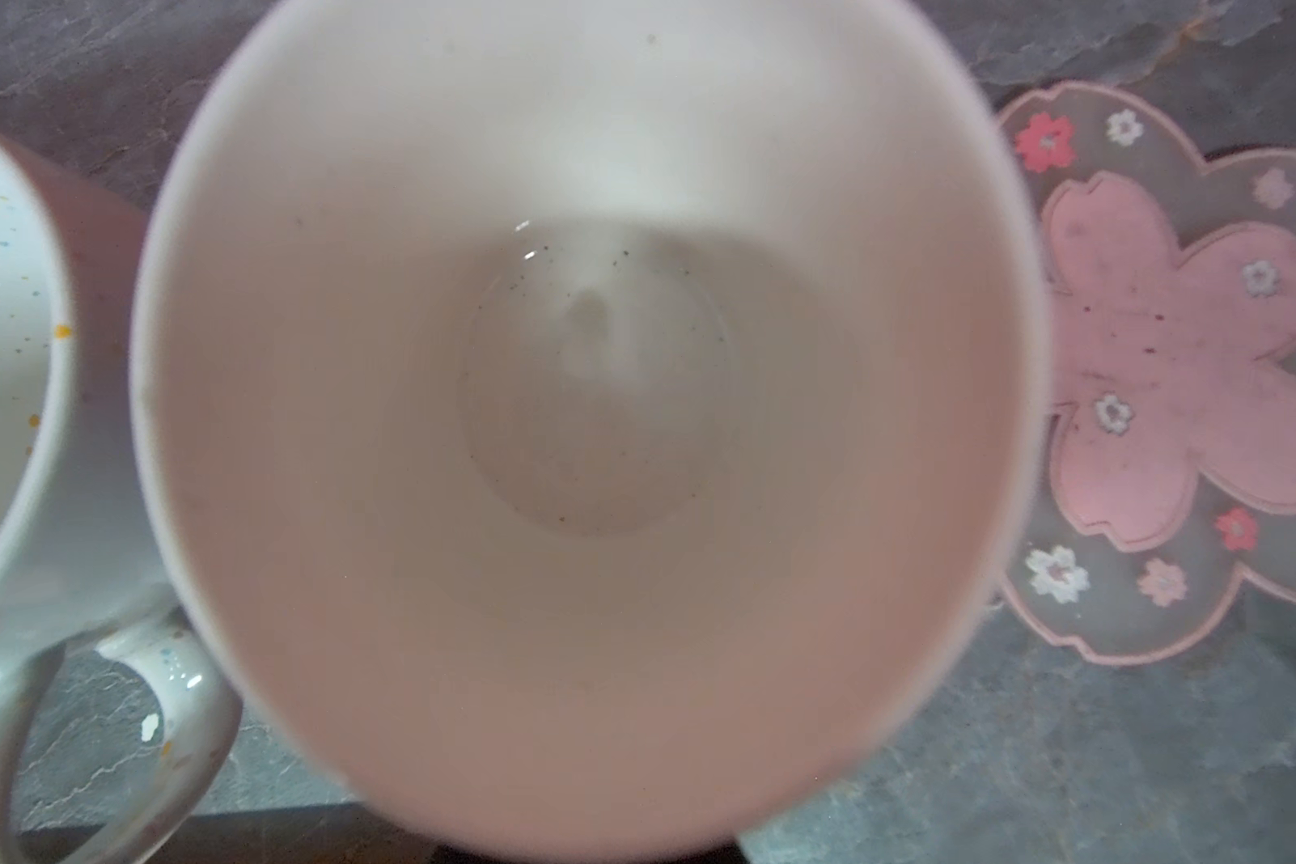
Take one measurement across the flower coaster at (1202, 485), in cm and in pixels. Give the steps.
Actual size ≈ 14.0 cm
Edge pixels: (1181, 131), (1184, 648)
Size in pixels = √((1184 − 1181)² + (648 − 131)²) = 517 px
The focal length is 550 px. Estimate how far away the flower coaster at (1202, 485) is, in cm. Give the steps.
Depth = focal length × actual size ÷ size in pixels = 550 × 14.0 ÷ 517 = 14.9 cm
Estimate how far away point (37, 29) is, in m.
0.21
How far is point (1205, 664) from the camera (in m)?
0.14
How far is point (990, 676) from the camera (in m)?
0.15
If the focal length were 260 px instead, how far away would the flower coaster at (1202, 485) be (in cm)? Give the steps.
Depth = focal length × actual size ÷ size in pixels = 260 × 14.0 ÷ 517 = 7.0 cm
